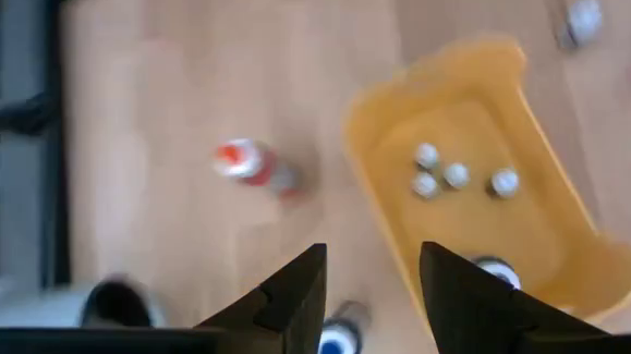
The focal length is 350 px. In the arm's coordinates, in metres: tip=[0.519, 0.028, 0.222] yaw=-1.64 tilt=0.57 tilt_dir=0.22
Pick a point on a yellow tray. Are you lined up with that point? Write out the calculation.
Yellow tray: at (450, 105)
Spot straight below the gripper: (395, 260)
Error right in the image: about 0.053 m
Error up in the image: about 0.143 m
Image right, in the arm's axes = (cos(yaw), sin(yaw)) = (cos(-1.64), sin(-1.64)) = (-0.069, -0.998)
Image up, in the arm's axes = (-sin(yaw), cos(yaw)) = (0.998, -0.069)
Move = error right * image right + error up * image up = 0.053 * (-0.069, -0.998) + 0.143 * (0.998, -0.069) = (0.139, -0.063) m
Goal = tip + move = (0.519, 0.028) + (0.139, -0.063) = (0.658, -0.035) m
Length of the move = sqrt(0.139^2 + (-0.063)^2) = 0.153 m
Lined up (within 0.02 m)? 0.153 >= 0.02, so no
